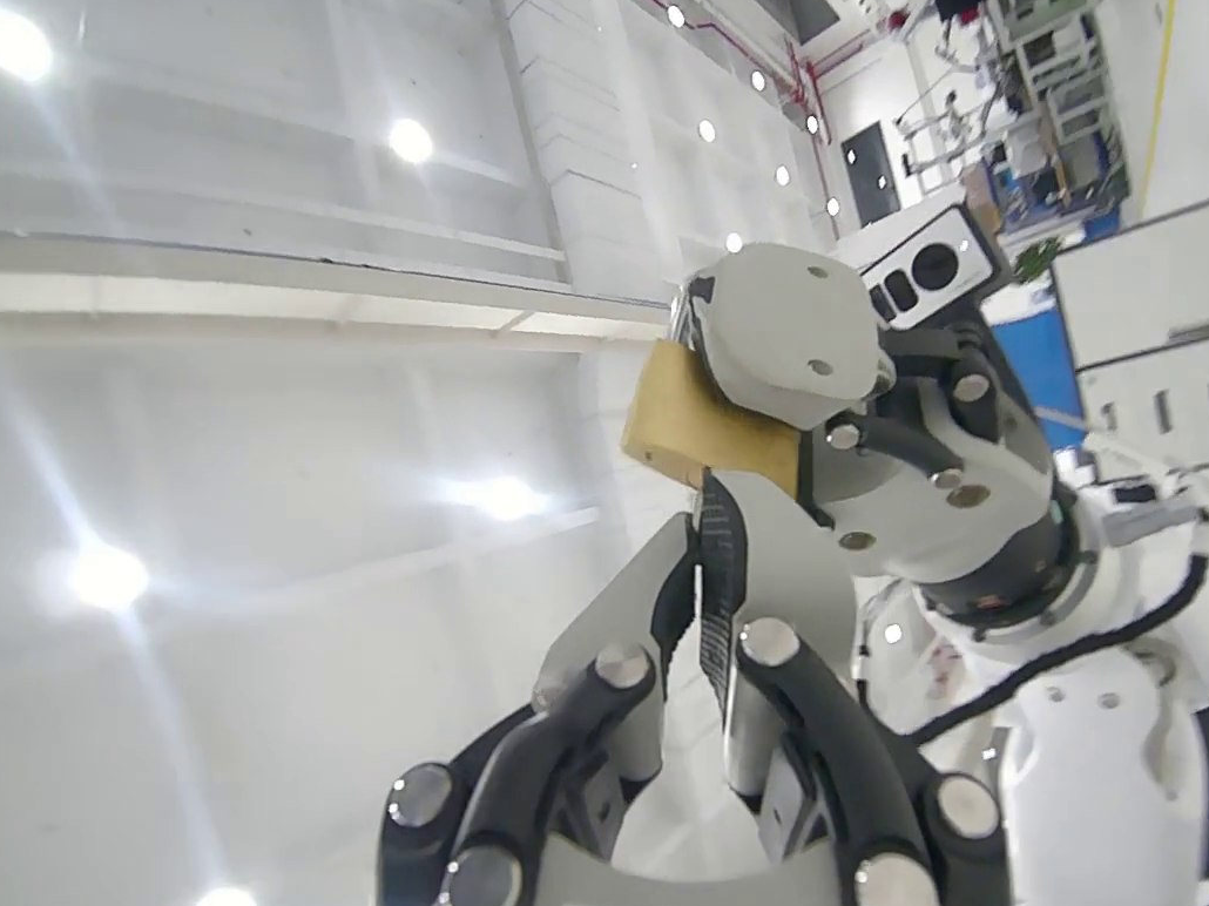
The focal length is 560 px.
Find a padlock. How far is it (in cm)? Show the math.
Location: (697, 434)
Endpoints: (635, 391), (798, 472)
Apparent span = sqrt((798 - 635)**2 + (472 - 391)**2) = 182 px
True span ~ 4.6 cm
Distance from the camera = focal length * true span / apparent span = 560 * 4.6 / 182 = 14.2 cm
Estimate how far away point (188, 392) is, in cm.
290.1
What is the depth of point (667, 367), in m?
0.138
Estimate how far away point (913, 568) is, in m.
0.198
